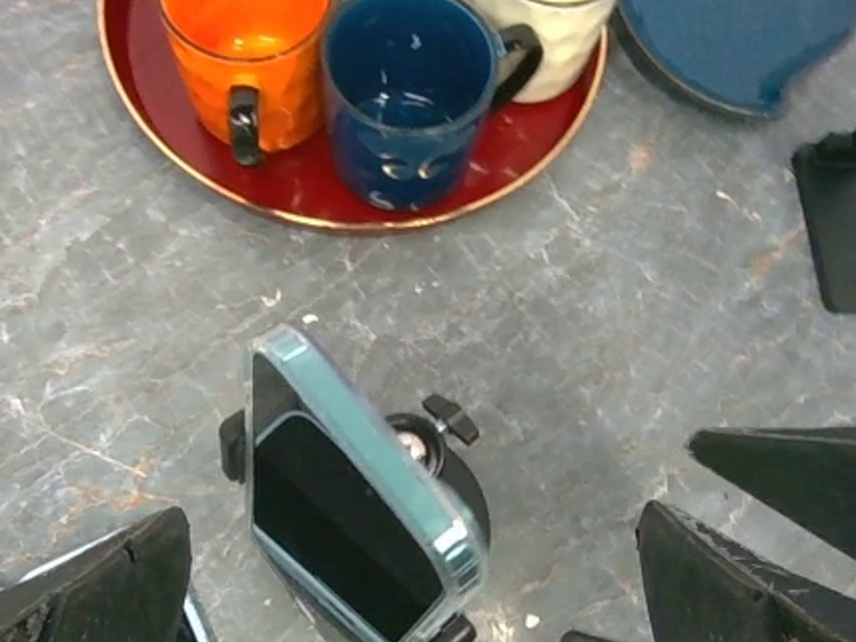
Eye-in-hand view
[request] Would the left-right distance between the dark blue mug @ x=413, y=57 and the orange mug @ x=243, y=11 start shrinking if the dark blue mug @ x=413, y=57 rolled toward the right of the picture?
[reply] no
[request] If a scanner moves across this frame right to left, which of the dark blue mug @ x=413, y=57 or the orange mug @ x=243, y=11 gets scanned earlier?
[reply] the dark blue mug
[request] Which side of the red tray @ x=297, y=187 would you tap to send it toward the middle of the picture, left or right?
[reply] left
